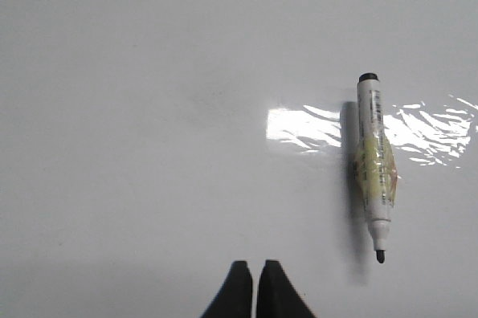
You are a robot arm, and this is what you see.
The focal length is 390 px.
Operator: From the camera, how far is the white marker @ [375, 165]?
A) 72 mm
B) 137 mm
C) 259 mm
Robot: C) 259 mm
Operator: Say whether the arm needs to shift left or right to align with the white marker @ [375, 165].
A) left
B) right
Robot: B) right
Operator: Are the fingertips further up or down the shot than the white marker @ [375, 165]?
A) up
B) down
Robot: B) down
